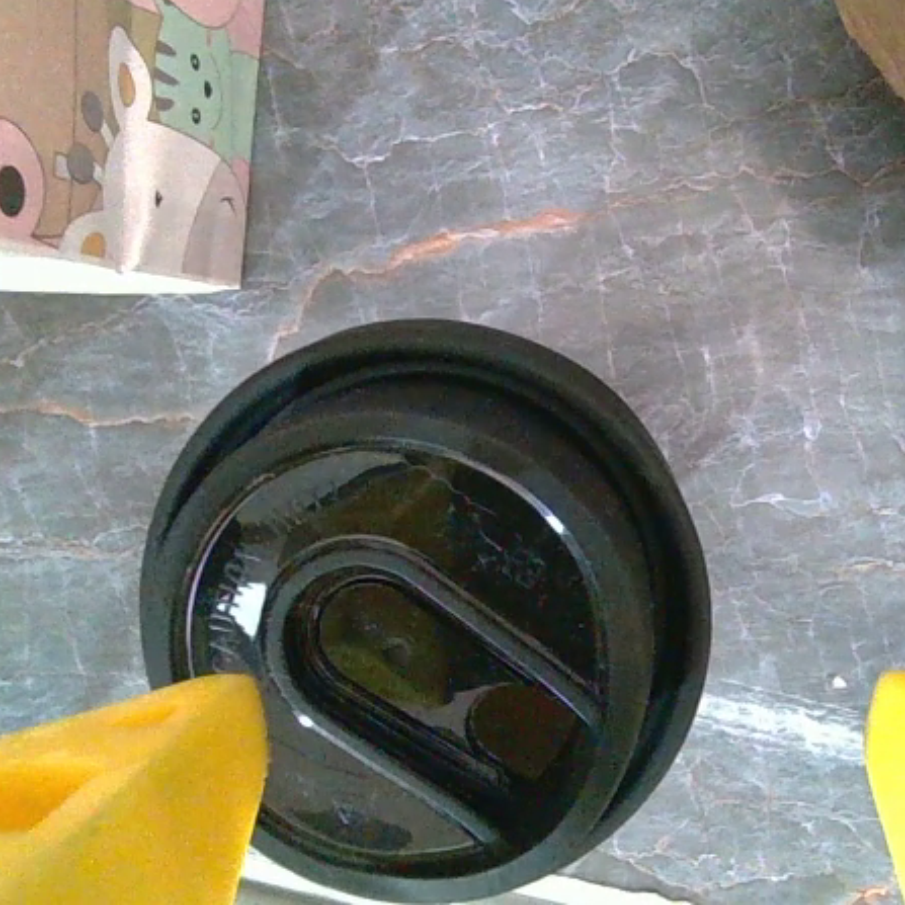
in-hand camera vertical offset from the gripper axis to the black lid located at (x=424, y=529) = 1.4 cm up
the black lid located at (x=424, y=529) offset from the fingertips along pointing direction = 1.7 cm
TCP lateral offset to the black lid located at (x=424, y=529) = 1.8 cm left
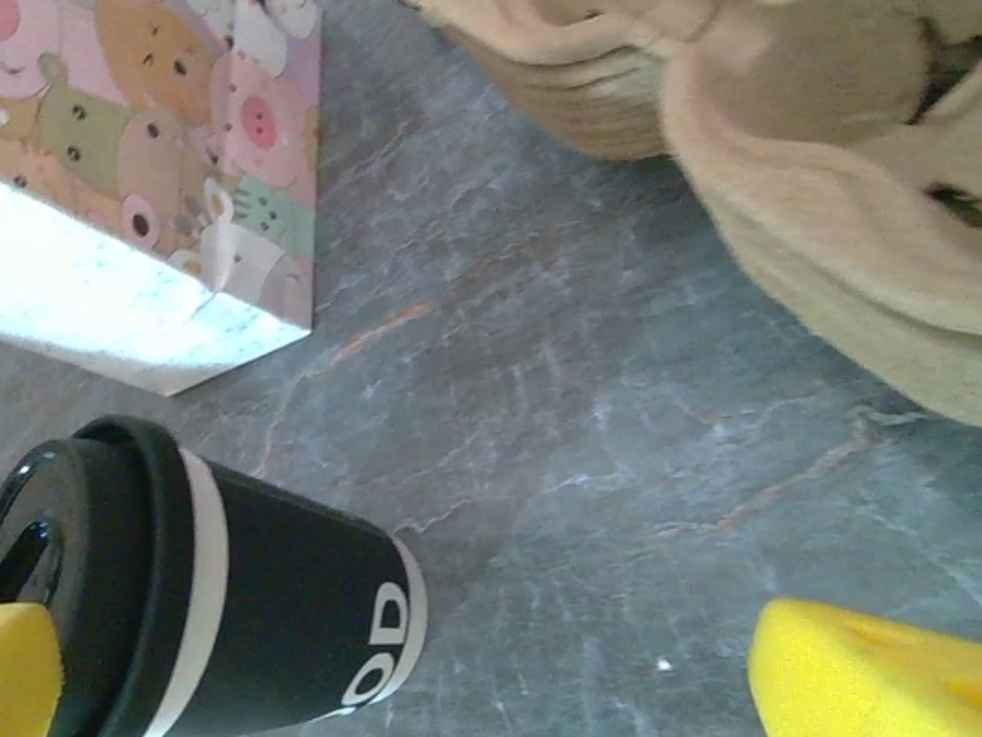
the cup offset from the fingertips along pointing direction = 5.7 cm
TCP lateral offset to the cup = 4.2 cm left
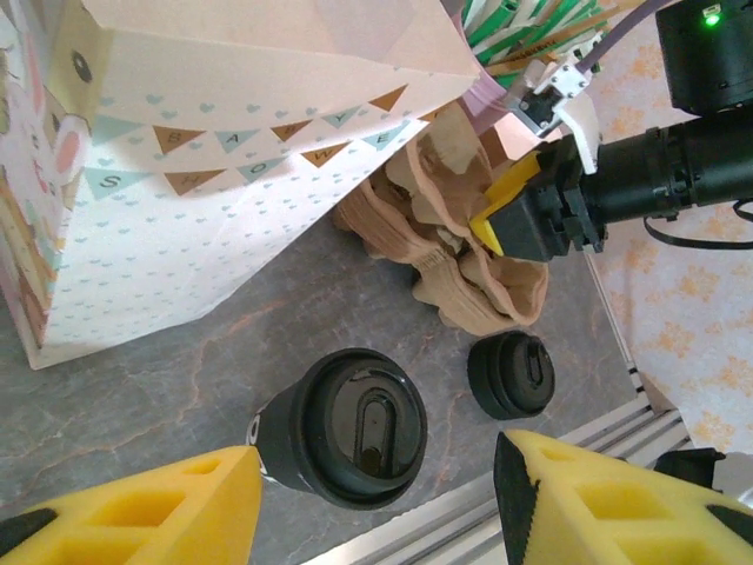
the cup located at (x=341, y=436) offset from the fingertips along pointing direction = 11.2 cm
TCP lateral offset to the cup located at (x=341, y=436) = 1.8 cm left
